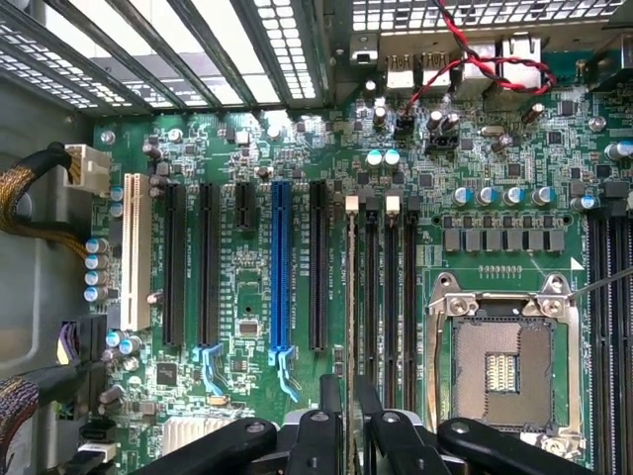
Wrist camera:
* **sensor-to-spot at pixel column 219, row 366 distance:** 218 mm
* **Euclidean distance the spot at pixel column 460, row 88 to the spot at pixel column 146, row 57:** 149 mm
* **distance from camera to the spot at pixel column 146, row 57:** 168 mm
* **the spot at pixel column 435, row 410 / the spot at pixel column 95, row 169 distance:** 225 mm
